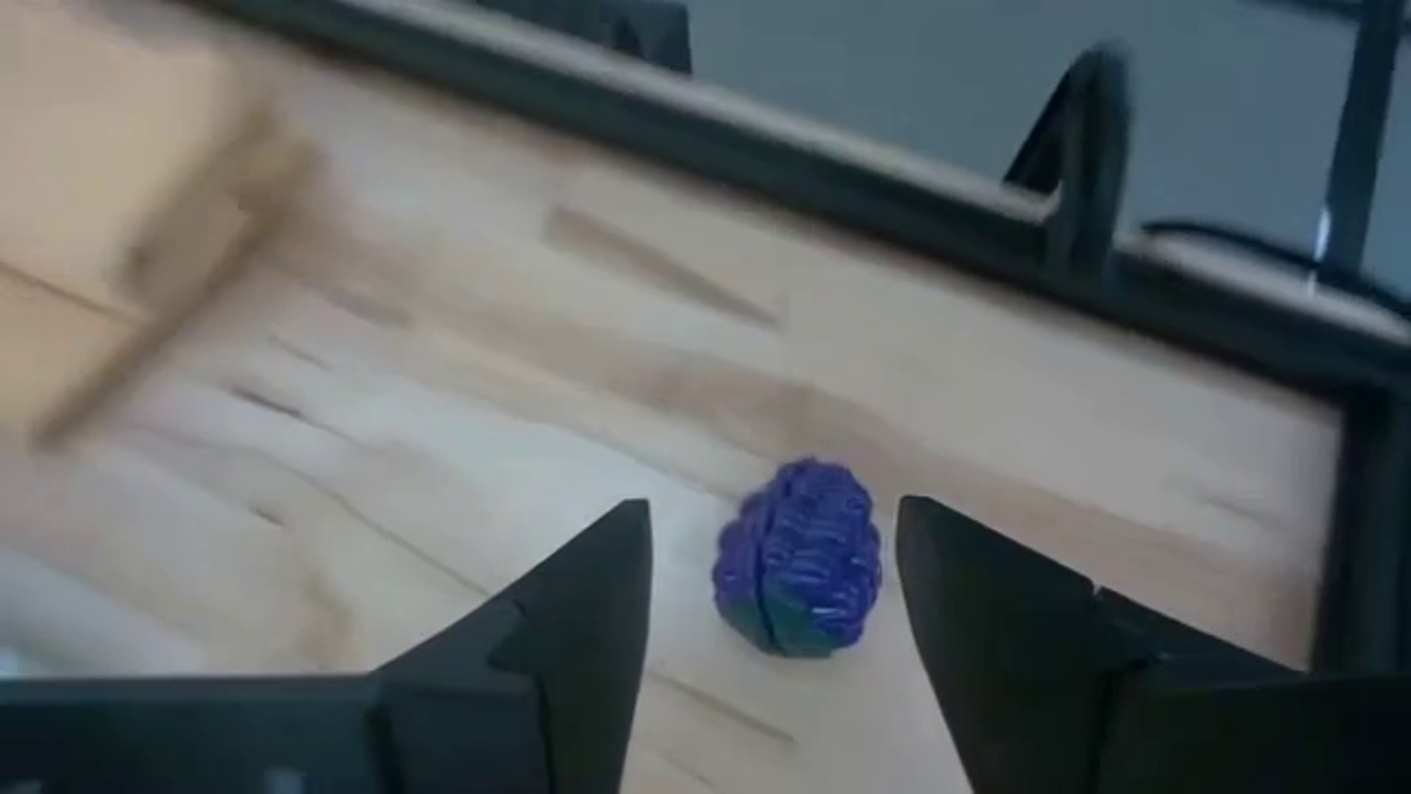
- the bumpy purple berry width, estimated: 5 cm
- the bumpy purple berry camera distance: 19 cm
